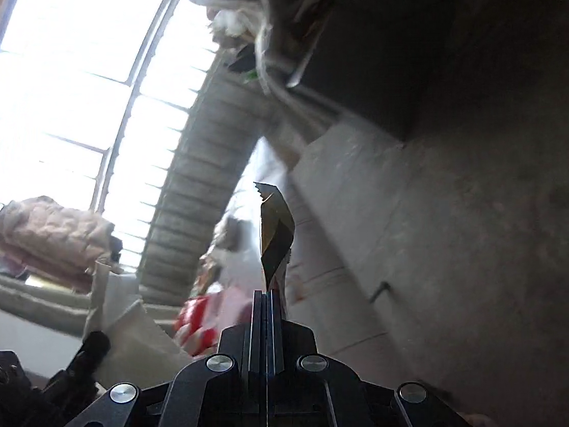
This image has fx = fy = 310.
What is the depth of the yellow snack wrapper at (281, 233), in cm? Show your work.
Real size ≈ 1.4 cm
Endpoints: (261, 235), (294, 233)
Size in pixels = √((294 − 261)² + (235 − 233)²) = 33 px
Distance from the camera = focal length × real size ÷ size in pixels = 310 × 1.4 ÷ 33 = 13.2 cm
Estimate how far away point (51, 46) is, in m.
1.60
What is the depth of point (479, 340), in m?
0.51
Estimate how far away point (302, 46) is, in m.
0.80
